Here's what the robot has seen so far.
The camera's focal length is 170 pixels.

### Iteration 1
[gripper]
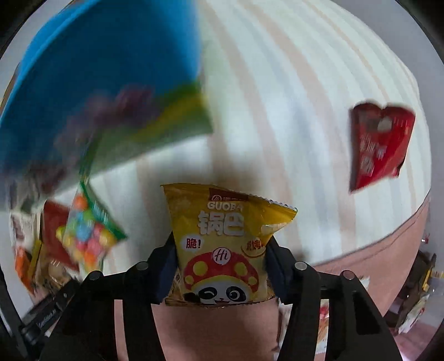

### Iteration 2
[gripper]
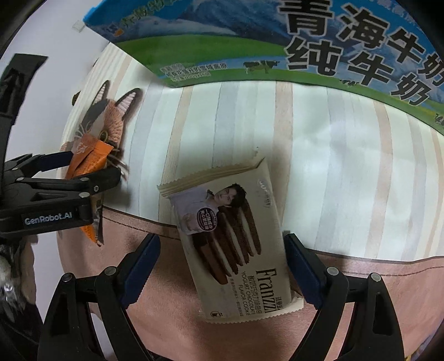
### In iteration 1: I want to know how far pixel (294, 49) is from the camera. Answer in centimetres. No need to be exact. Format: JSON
{"answer_cm": 12}

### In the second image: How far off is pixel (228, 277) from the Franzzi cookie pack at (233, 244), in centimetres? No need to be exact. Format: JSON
{"answer_cm": 2}

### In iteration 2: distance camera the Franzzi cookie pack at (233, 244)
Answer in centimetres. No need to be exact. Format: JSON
{"answer_cm": 9}

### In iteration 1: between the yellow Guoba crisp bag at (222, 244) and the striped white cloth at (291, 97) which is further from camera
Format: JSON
{"answer": "striped white cloth"}

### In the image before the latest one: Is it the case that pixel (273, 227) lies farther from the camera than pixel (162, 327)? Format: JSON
{"answer": false}

